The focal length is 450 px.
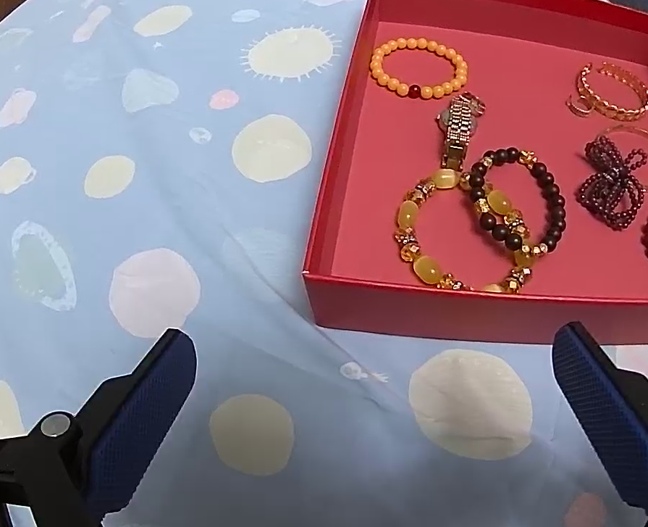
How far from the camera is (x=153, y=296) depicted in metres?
0.197

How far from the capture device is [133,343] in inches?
7.31

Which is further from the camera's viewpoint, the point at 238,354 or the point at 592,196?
the point at 592,196

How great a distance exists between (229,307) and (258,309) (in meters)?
0.013

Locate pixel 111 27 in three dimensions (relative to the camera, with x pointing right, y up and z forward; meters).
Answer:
(-0.192, 0.195, 0.318)

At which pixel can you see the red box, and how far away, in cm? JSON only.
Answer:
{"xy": [551, 308], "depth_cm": 14.3}

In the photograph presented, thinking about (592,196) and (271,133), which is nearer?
(592,196)

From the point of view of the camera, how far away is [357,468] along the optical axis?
0.516ft

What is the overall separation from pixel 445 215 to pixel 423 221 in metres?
0.012

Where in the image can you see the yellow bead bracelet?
(421, 268)

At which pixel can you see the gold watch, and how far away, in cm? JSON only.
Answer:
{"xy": [460, 127], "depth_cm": 22.2}

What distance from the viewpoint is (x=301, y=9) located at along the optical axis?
312mm

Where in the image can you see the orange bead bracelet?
(418, 69)

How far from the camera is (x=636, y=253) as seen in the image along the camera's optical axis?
7.47 inches

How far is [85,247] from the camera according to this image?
21.2cm

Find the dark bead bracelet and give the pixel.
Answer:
(515, 199)

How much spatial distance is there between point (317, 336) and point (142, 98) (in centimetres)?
19.4

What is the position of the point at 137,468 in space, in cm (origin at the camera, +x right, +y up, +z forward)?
(-3.7, -4.1, 7.6)

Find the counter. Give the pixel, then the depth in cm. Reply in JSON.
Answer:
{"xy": [80, 163], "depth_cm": 24.2}

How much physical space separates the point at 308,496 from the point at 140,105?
24.3cm

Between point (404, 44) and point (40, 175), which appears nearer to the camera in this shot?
point (40, 175)

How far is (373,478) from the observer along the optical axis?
0.508 feet

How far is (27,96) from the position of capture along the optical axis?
285 millimetres
